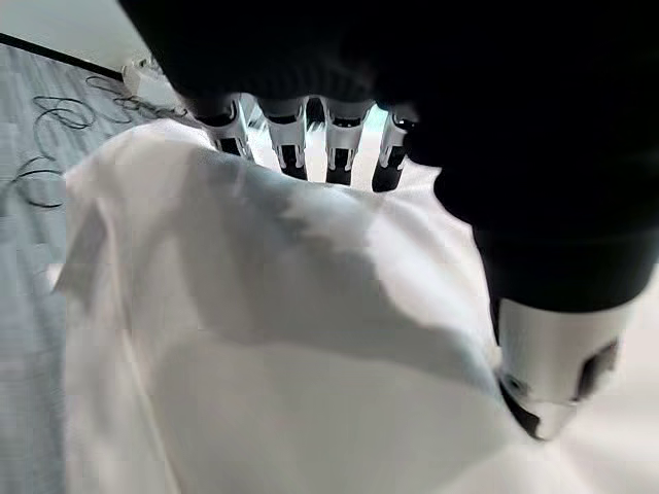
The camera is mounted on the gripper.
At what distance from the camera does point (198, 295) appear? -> 11.1 centimetres
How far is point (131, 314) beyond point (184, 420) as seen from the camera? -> 2.8 centimetres
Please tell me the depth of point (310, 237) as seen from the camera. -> 11.6 centimetres
